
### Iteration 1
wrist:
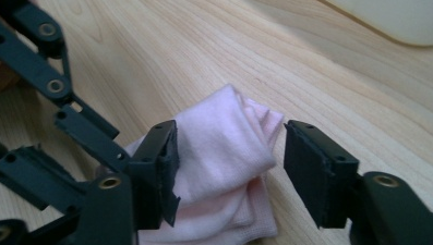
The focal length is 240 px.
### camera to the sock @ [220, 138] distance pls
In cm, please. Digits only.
9.6

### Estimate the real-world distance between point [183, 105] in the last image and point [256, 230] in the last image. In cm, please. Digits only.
8.2


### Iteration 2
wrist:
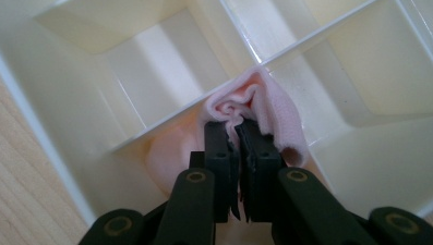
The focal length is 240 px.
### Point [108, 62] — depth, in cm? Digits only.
13.0

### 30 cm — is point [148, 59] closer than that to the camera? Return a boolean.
True

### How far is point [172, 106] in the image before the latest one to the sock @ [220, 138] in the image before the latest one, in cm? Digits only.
6.1

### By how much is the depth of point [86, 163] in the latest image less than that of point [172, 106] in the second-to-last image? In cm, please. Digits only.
8.0

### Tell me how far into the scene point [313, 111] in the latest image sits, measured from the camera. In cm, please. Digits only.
14.0

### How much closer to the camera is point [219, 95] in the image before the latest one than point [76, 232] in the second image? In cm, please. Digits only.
3.2

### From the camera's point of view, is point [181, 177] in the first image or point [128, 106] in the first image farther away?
point [128, 106] in the first image

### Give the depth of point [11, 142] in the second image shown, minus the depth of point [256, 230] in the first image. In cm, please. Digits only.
2.2

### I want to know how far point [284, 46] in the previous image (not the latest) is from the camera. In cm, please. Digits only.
16.4

